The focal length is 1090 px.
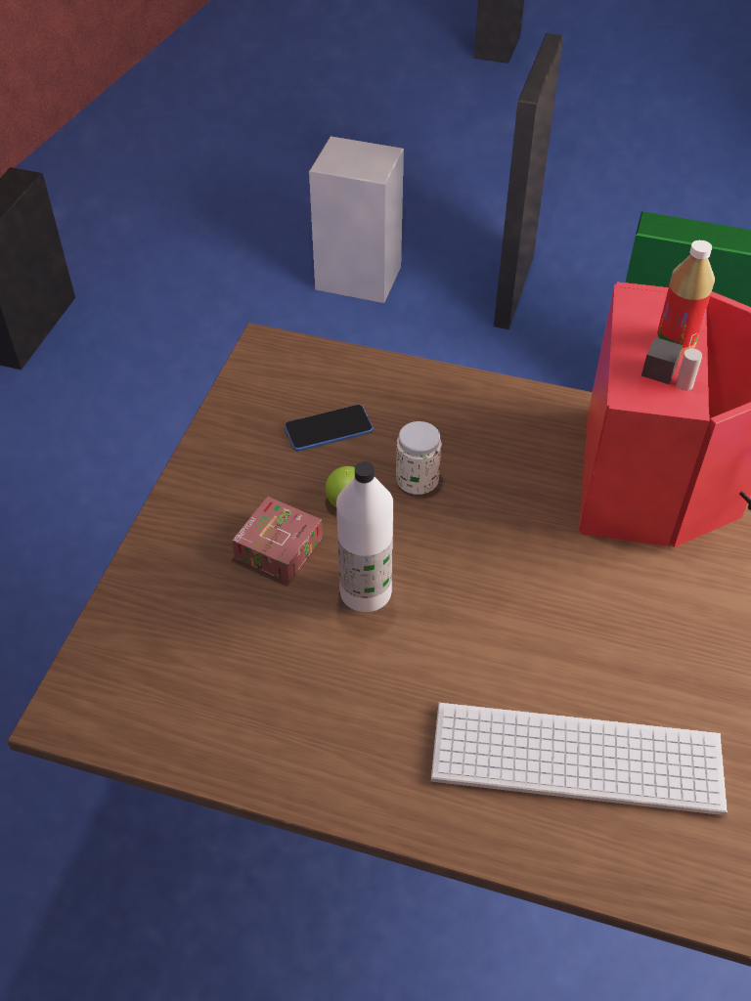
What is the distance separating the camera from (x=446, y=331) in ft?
12.00

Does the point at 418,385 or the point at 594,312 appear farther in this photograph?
the point at 594,312

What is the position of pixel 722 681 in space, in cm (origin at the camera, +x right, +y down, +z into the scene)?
(55.6, 29.1, 175.5)

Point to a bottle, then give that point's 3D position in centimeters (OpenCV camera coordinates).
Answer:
(365,541), at (-1.6, 6.3, 169.6)

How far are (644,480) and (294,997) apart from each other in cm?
132.3

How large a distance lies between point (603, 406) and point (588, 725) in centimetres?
51.2

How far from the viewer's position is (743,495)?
1893 millimetres

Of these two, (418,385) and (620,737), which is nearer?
(620,737)

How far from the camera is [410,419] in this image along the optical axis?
7.016ft

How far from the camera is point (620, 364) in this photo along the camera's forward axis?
1.78 meters

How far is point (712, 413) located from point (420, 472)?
0.57 m

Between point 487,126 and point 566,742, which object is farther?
point 487,126

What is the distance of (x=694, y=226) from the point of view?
291.3cm

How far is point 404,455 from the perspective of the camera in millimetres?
1940

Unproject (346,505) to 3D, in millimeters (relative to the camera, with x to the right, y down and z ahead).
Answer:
(-44, 8, 1667)

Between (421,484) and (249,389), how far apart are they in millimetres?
440

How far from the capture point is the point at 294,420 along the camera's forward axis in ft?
6.97

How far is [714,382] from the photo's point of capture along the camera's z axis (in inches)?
79.02
